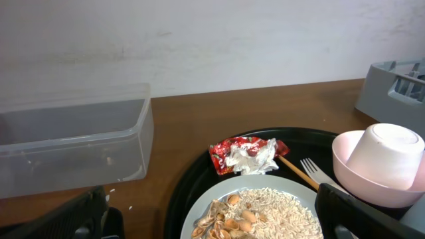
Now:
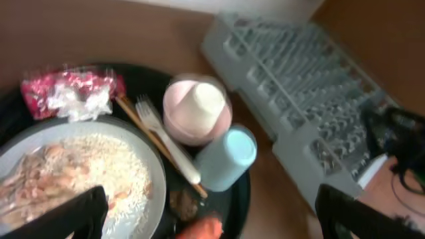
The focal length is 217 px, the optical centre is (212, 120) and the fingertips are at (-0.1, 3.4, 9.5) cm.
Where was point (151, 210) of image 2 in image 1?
out of view
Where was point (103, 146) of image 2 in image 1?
[275, 199]
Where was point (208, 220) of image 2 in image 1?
out of view
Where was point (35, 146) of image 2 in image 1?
[219, 194]
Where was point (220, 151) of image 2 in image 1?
out of view
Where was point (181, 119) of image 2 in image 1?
[363, 168]
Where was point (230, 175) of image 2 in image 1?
out of view
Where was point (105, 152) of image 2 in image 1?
[279, 204]
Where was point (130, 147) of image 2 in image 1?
[302, 201]
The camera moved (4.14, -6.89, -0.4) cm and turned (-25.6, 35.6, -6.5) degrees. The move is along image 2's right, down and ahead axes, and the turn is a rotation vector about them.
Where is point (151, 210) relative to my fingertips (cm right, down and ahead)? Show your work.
Match in image 1: out of view, so can't triangulate
Estimated depth ≈ 28.0 cm
Right of the camera ≈ -8.0 cm
Down from the camera ≈ 11.8 cm
From the fingertips = (right, down, depth) - fingertips = (-8.0, 11.8, 28.0) - (-0.1, 3.4, 9.5) = (-7.9, 8.4, 18.5) cm
Is that point where the fingertips would close? no
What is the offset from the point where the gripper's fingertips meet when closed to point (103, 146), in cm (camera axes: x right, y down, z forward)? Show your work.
Match in image 1: (275, 199)
Lens distortion: small
With the camera's turn undone = (275, 199) rotated by (25.6, -35.6, 6.5) degrees = (130, 95)
Disparity in y = 95 - 146 = -51 px
Pixels from centre = 95 - 120 = -25 px
Depth = (focal length * move down - pixels from centre * move ahead) / disparity = (217 * (-6.89) - (-25) * (-0.4)) / (-51) = (-1495.13 - 10) / (-51) = -1505.13 / (-51) = 29.5 cm
Right of the camera ≈ -15.0 cm
Down from the camera ≈ 3.6 cm
From the fingertips = (right, down, depth) - fingertips = (-15.0, 3.6, 29.5) - (-0.1, 3.4, 9.5) = (-14.9, 0.2, 20.0) cm
Is that point where the fingertips would close? no
